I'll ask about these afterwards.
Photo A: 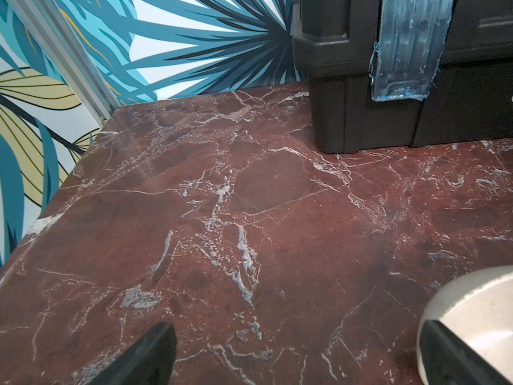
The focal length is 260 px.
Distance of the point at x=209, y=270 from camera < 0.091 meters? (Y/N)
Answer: N.
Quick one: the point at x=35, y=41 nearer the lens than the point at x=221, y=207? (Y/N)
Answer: N.
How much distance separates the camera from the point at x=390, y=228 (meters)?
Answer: 0.197 meters.
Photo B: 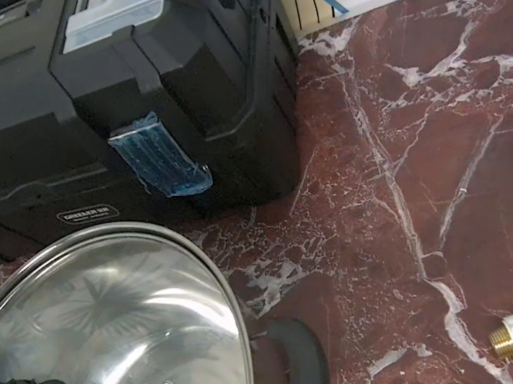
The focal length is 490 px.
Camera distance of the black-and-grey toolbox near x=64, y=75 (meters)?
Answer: 0.372 meters.
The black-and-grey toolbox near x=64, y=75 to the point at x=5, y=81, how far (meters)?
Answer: 0.055 meters.
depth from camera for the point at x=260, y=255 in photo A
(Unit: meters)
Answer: 0.211 meters.
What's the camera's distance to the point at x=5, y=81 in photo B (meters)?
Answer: 0.396 meters.
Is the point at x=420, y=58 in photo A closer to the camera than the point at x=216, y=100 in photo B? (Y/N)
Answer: Y.
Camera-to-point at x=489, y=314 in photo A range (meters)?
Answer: 0.104 meters.
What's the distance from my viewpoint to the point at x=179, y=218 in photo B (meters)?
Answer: 0.486 meters.
